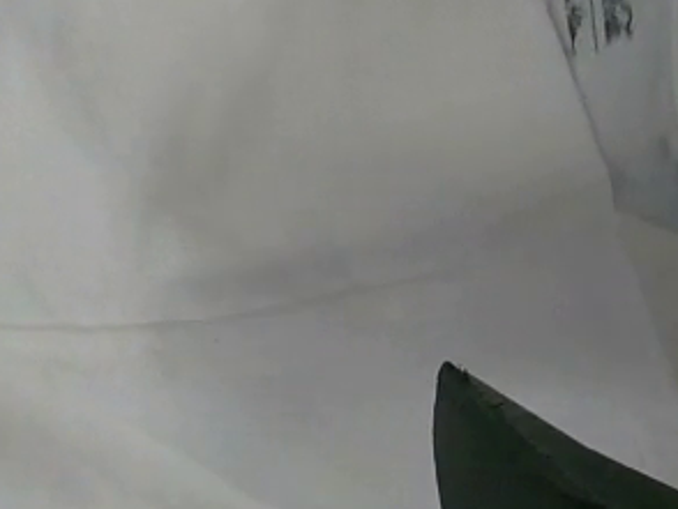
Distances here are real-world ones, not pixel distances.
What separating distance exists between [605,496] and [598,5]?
4.99 inches

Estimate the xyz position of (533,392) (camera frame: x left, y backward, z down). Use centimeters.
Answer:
(-4.4, -21.4, 3.2)

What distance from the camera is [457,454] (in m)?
0.135

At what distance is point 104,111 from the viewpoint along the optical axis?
0.207 metres

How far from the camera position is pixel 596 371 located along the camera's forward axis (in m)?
0.212

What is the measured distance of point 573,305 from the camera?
208mm

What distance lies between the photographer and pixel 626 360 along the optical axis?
8.29 inches

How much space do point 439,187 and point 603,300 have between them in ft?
0.144

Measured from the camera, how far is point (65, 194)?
21.2 cm

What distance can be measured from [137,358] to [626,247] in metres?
0.116

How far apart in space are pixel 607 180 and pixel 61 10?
4.97 inches

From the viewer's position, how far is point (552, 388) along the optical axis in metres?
0.214

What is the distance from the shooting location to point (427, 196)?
8.09 inches

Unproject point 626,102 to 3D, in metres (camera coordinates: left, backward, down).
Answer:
(-0.059, -0.197, -0.031)

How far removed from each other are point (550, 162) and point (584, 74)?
19mm

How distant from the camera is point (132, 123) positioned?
0.207 metres

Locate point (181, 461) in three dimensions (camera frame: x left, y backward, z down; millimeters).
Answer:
(41, -227, 53)

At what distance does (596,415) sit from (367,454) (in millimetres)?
53
